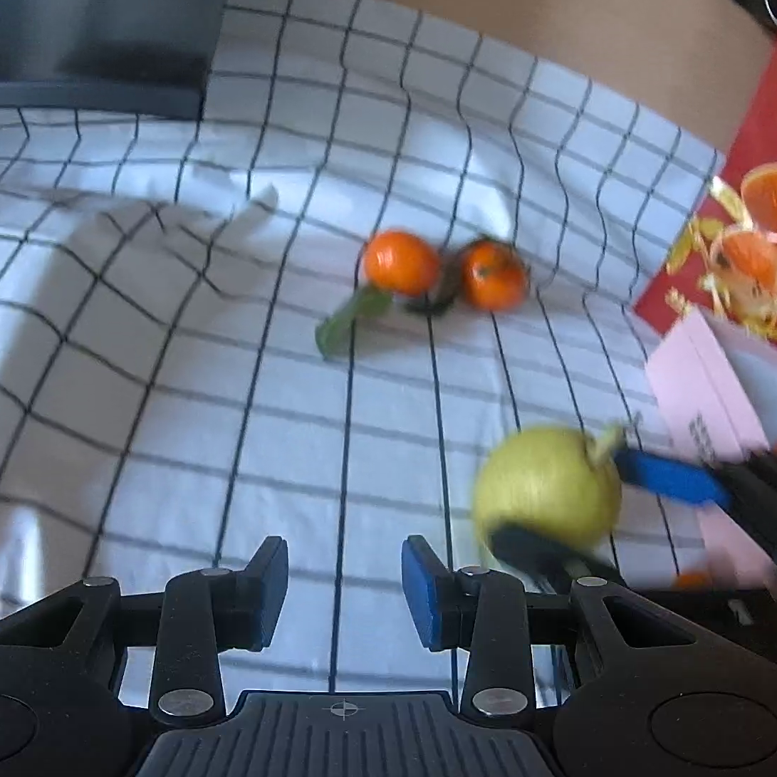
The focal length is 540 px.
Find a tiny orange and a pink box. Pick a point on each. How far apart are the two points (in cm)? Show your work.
Tiny orange: pixel (402, 262), depth ≈ 29.7 cm
Pink box: pixel (726, 390), depth ≈ 26.4 cm
Offset in the image plane ≈ 21.3 cm
Depth offset = 29.7 − 26.4 = 3.3 cm
Straight-line distance = √(offset in the image plane² + depth offset²) = √(21.3² + 3.3²) = 21.6 cm
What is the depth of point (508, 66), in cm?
32.1
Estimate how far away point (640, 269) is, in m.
0.39
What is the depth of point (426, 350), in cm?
30.0
